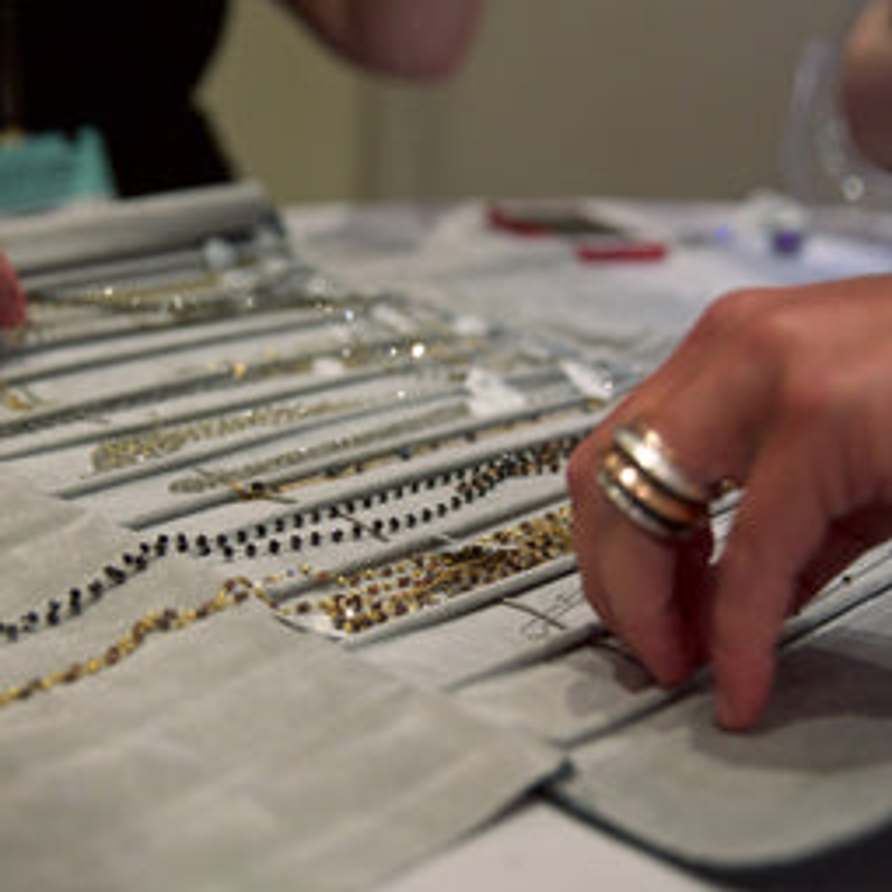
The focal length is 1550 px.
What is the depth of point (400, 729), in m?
0.25
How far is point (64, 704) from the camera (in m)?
0.26
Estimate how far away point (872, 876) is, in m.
0.23
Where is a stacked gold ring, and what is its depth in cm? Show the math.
Position in the image: (652, 484)
Endpoints: (613, 432), (694, 529)
Apparent size = √((694 - 613)² + (529 - 432)²) = 126 px
Real size ≈ 2.1 cm
Depth = focal length · real size / apparent size = 1550 · 2.1 / 126 = 25.8 cm
